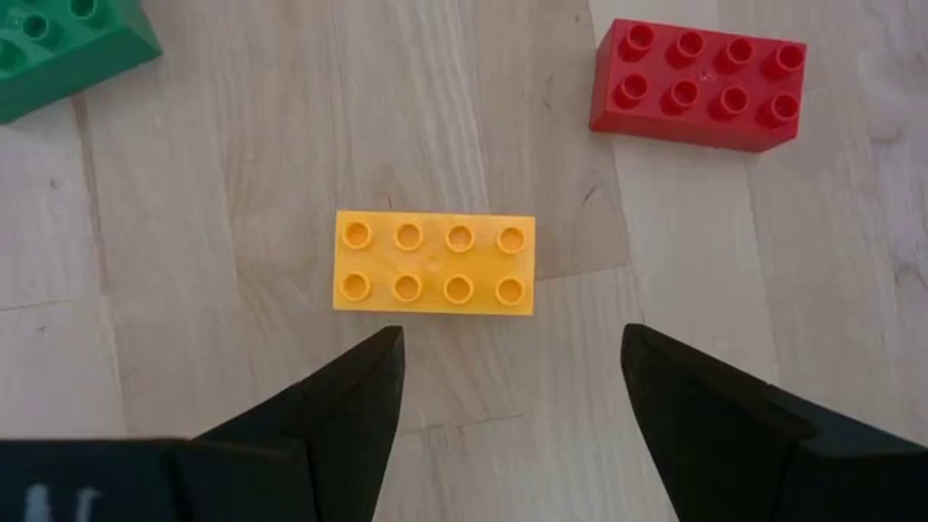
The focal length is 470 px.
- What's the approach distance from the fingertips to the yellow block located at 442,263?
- Approx. 4.0 cm.
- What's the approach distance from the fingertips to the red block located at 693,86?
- Approx. 6.0 cm.
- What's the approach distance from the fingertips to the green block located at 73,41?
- Approx. 6.8 cm.
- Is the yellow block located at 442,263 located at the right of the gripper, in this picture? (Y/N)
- N.
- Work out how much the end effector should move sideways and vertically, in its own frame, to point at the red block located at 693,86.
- 6.1 cm to the right / 5.7 cm up.
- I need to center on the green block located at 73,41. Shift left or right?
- Left!
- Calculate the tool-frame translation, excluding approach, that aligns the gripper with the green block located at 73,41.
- 13.6 cm to the left / 7.0 cm up.
